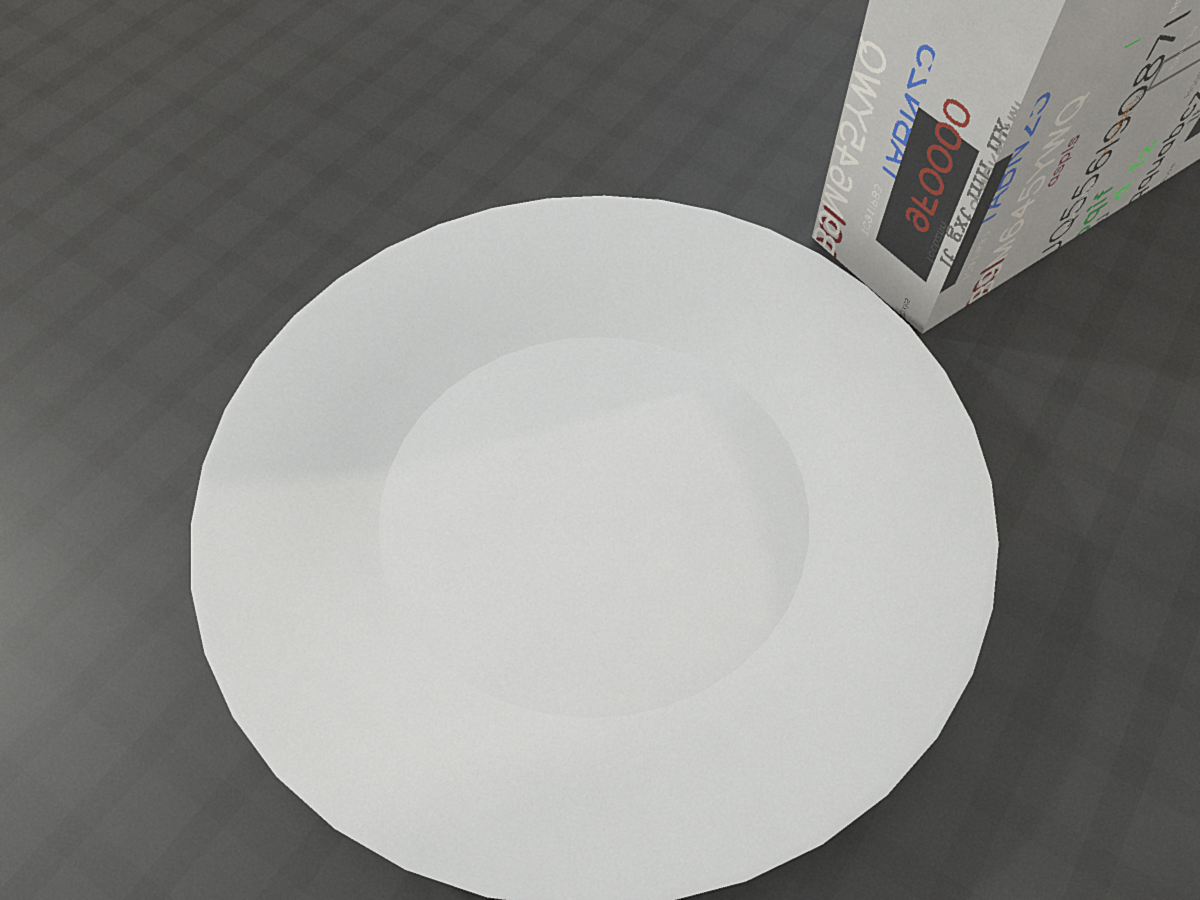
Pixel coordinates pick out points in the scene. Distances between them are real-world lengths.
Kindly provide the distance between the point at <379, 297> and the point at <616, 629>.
Approximately 0.141 m.
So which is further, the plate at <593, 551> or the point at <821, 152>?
That would be the point at <821, 152>.
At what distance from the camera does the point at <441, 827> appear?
That's 0.232 m.
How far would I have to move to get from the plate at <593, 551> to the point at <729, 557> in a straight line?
Close to 0.041 m.
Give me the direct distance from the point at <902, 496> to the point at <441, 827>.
Close to 0.161 m.
